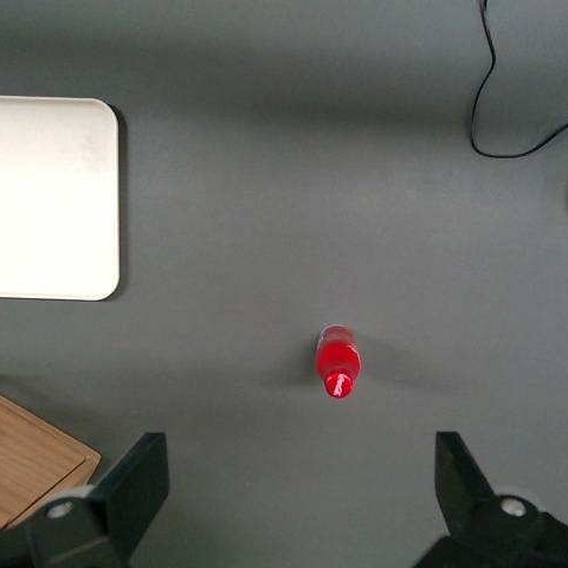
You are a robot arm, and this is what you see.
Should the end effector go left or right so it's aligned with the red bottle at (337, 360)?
right
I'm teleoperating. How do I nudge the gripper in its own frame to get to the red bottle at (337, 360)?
right: 21 mm; down: 70 mm; forward: 326 mm
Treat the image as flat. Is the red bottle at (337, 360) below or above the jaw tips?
above
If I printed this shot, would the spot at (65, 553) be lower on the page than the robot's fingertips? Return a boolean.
true
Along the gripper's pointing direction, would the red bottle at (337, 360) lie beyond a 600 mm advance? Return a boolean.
false
